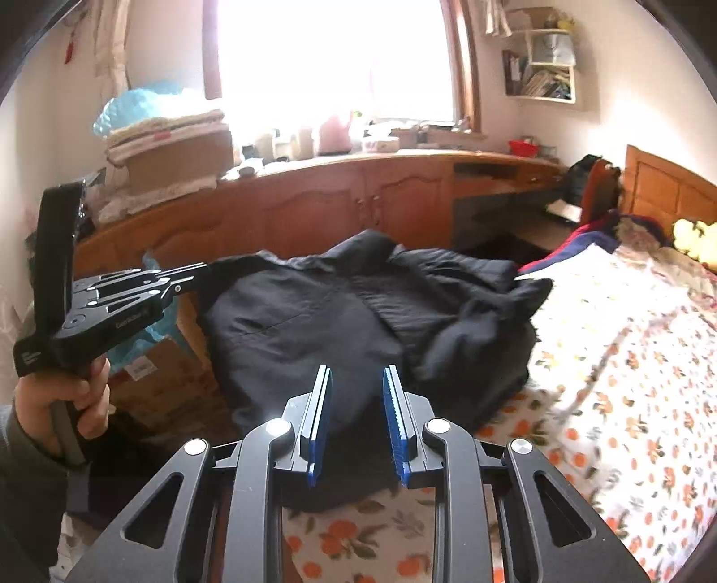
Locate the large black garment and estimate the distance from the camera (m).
[313, 323], 0.230m

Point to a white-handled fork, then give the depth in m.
I can't find the white-handled fork in this picture.

